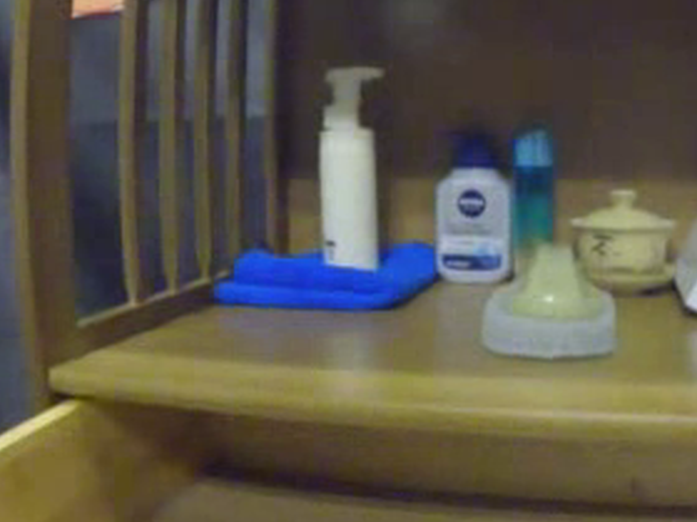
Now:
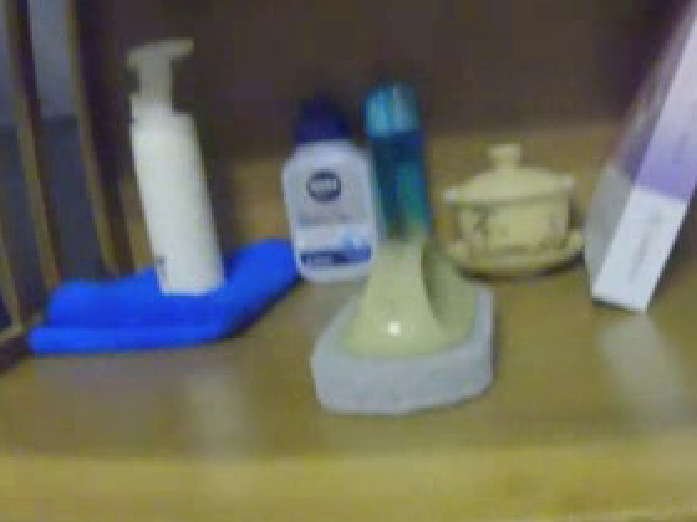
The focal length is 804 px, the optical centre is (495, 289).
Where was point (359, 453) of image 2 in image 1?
[521, 381]
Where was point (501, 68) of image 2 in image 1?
[627, 124]
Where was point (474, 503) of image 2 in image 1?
[610, 410]
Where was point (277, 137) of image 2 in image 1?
[437, 159]
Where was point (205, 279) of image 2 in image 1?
[369, 263]
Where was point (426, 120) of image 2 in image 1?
[560, 161]
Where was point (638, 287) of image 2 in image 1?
out of view
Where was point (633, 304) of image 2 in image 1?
out of view
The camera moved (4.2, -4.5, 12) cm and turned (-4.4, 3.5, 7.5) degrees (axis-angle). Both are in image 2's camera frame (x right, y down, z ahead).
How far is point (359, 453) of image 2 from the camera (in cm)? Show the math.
Match in image 1: (521, 381)
Lens distortion: too large to triangulate
Depth ≈ 27.5 cm
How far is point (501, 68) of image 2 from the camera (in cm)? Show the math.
Match in image 1: (627, 124)
Lens distortion: too large to triangulate
Depth ≈ 51.6 cm
